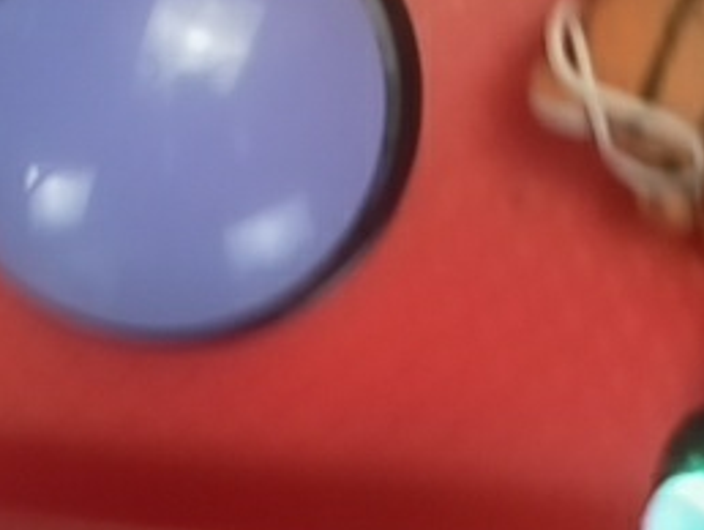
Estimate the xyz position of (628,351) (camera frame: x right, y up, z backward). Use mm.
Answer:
(54, -17, -179)

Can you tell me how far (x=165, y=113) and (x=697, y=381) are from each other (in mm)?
117

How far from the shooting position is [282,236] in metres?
0.140

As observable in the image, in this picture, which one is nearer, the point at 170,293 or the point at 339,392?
the point at 170,293

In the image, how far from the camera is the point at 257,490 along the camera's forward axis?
0.179m

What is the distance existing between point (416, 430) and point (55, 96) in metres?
0.094

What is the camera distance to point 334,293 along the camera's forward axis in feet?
0.572

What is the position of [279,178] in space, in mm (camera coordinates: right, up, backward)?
(-11, 13, -137)

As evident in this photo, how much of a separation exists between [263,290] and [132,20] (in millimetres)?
46

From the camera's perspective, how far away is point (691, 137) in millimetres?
137

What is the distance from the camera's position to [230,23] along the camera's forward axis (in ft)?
0.433

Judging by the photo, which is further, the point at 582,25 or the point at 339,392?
the point at 339,392

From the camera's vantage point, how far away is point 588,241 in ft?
0.575

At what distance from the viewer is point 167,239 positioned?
137 mm

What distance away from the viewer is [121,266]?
138 mm

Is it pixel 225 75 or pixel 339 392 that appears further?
pixel 339 392

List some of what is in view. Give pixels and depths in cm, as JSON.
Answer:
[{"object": "purple button", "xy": [165, 94], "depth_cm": 13.2}]
